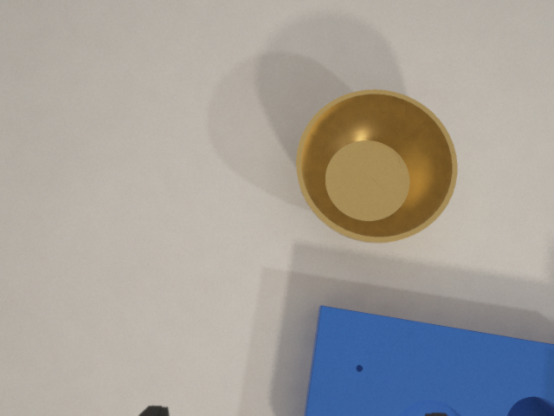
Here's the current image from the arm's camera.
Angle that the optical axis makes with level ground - 77°
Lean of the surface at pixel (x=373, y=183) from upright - 90°
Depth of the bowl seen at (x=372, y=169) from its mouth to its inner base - 1.5 in
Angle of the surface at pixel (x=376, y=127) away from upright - 37°
